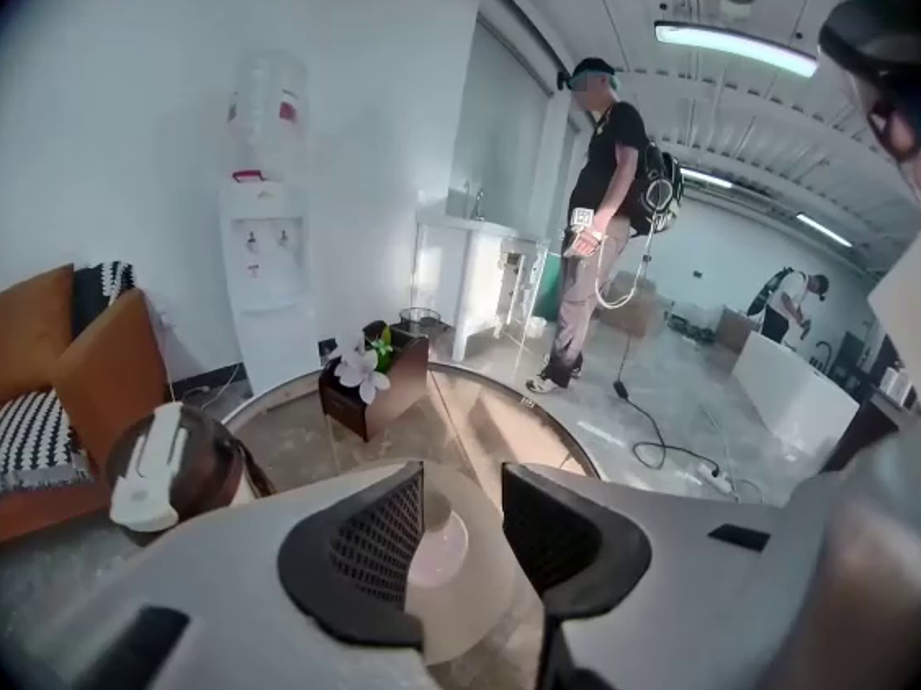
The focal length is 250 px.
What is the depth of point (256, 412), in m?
0.330
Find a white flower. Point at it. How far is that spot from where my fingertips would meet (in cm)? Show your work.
Where the fingertips would meet: at (480, 456), depth ≈ 11.0 cm
White flower: at (355, 371), depth ≈ 30.6 cm
Ahead = object depth − fingertip depth = 30.6 − 11.0 = 19.6 cm
Right of the fingertips ≈ -14.9 cm
Down from the fingertips ≈ -1.5 cm
Straight-line distance = √(ahead² + right² + down²) = √(19.6² + (-14.9)² + (-1.5)²) = 24.7 cm
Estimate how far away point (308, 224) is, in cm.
72.8
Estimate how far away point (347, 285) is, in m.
1.236
